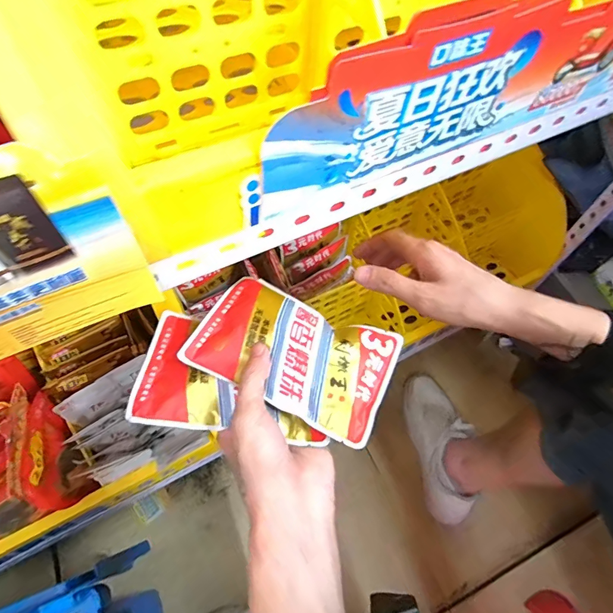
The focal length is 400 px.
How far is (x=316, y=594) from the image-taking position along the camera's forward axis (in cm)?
23.4

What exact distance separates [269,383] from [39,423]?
13.32 inches

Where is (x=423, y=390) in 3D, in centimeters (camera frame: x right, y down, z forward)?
(24.8, 17.9, 84.8)

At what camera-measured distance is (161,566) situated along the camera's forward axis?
72.6 cm

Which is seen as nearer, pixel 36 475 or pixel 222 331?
pixel 222 331

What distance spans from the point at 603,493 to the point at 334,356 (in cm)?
33.8

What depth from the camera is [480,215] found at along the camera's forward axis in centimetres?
81.3

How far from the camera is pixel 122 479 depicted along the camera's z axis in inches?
21.29

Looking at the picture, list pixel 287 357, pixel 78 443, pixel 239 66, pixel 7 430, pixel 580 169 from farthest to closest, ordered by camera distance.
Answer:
pixel 580 169 → pixel 78 443 → pixel 7 430 → pixel 287 357 → pixel 239 66

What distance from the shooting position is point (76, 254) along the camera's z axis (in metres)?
0.183

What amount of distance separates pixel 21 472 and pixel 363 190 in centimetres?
44.2

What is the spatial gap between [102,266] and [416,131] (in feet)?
0.621

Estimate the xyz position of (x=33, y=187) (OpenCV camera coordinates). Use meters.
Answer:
(-0.104, -0.045, 0.152)

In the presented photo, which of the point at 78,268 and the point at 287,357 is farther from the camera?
the point at 287,357

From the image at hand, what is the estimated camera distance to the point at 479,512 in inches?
30.45

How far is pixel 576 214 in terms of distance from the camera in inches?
26.20

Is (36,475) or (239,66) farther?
(36,475)

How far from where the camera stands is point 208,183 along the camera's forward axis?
7.44 inches

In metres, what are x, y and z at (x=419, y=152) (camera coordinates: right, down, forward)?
(0.072, -0.098, 0.255)

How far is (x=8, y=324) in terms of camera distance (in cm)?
19.5

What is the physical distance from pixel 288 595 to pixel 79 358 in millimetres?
403

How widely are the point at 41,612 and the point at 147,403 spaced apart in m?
0.276

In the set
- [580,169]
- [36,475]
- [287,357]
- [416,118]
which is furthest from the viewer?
[580,169]
